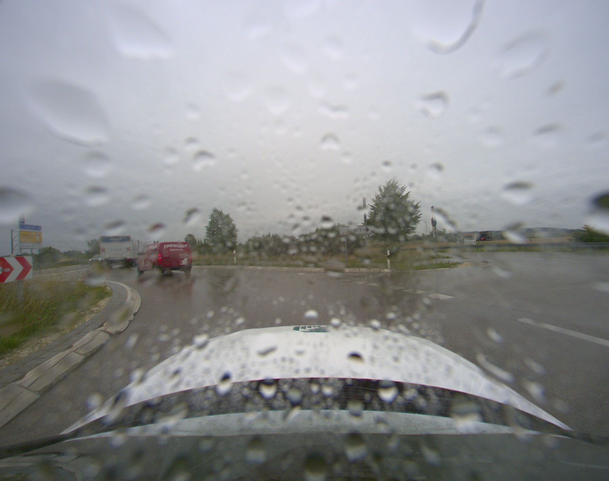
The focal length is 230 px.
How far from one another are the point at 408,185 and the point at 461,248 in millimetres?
15298

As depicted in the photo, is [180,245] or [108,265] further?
[108,265]

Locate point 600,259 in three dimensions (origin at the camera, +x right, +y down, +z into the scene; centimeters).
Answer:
(1643, 115, 1282)

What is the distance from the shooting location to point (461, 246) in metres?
28.0

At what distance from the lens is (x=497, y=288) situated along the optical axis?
21.1 ft

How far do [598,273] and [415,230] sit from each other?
30.7ft

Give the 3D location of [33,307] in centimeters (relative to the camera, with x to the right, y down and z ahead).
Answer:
(-539, 132, 446)

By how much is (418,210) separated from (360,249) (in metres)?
7.03

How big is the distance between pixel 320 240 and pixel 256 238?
9501 mm

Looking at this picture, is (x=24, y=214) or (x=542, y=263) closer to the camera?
(x=542, y=263)

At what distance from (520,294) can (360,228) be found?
7.57m

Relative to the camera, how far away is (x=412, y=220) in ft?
59.4

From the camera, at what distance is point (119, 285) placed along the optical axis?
8.50 metres

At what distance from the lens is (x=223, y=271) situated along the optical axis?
14265 millimetres

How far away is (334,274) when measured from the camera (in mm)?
10649

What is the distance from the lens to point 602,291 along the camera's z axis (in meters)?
5.82

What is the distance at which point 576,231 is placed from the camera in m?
19.8

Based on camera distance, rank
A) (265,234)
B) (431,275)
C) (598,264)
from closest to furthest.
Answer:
1. (431,275)
2. (598,264)
3. (265,234)

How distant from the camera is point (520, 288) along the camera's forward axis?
634 cm

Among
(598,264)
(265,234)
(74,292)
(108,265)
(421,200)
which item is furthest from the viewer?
(265,234)

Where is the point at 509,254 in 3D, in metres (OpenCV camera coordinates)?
(17.66, 1.30, 20.06)

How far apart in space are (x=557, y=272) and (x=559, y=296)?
570 cm

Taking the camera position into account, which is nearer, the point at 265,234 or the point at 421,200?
the point at 421,200
